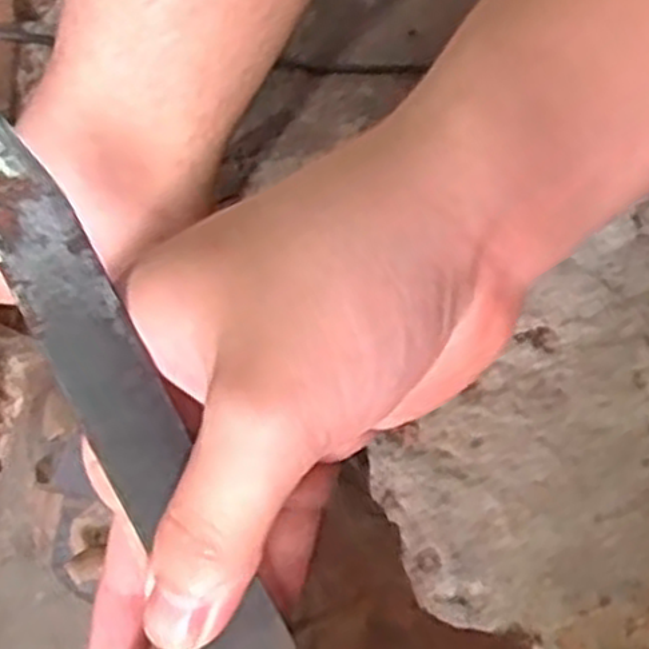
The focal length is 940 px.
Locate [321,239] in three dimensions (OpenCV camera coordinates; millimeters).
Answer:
(-1, -17, 186)

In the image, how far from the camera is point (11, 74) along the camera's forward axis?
562 millimetres

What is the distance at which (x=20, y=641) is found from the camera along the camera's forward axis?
46.0 centimetres

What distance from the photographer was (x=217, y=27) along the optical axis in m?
0.396

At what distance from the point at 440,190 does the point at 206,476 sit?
74 millimetres

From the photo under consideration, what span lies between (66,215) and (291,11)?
0.779 feet

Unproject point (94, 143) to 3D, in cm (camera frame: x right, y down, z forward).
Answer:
(-9.9, -7.8, 41.1)

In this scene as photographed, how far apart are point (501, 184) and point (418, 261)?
0.089 ft

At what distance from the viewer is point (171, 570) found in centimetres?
19.8

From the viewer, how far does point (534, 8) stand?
0.677 feet

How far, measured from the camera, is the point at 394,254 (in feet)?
0.605

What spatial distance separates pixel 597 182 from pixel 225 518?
11.3 centimetres

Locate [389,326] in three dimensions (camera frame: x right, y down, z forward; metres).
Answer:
(0.013, 0.000, 0.184)

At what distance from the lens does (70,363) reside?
0.673 ft

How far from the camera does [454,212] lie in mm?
191

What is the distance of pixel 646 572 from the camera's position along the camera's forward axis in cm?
49.0
